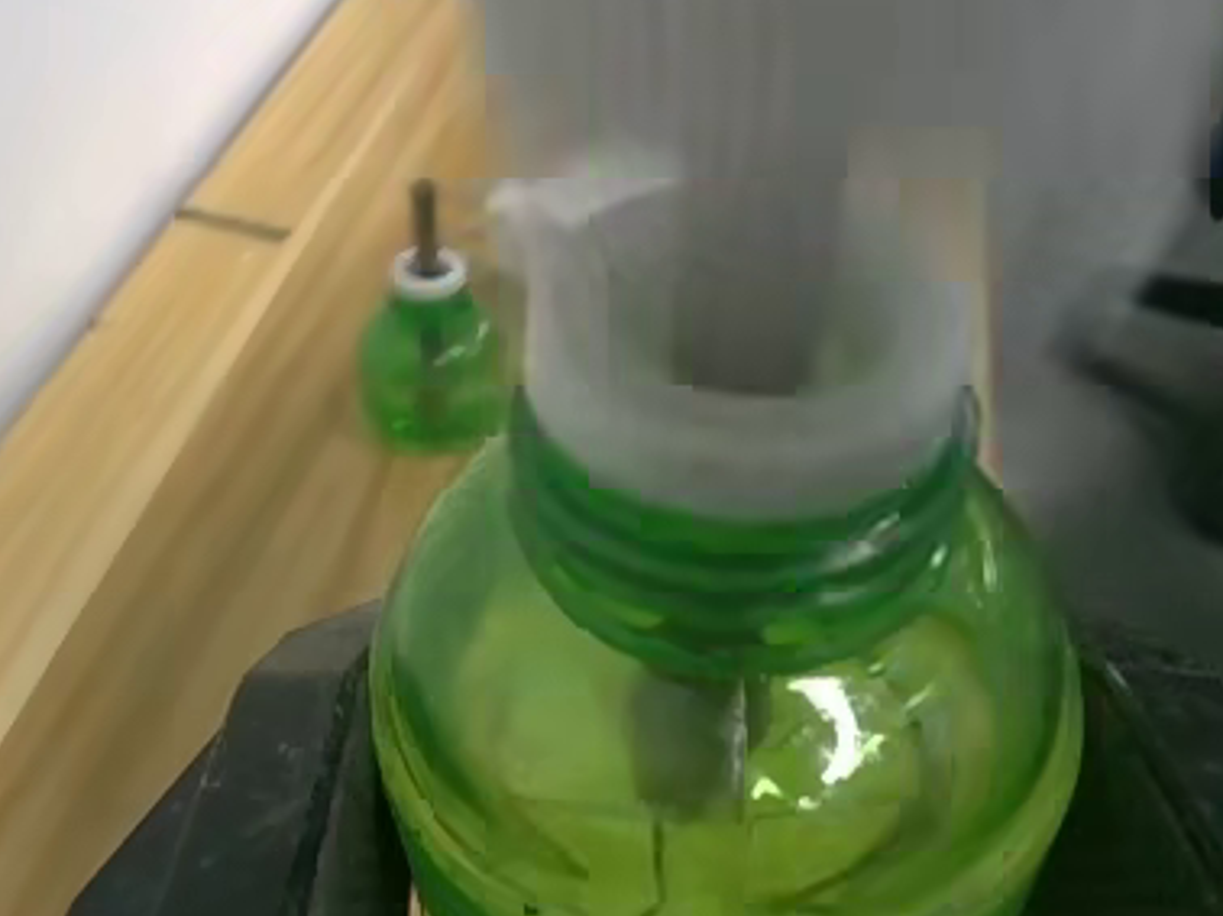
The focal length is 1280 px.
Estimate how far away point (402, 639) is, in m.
0.07
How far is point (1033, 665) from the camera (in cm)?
7.2
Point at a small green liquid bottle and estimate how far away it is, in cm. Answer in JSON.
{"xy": [729, 781], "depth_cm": 6.5}
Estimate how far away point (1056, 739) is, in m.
0.07
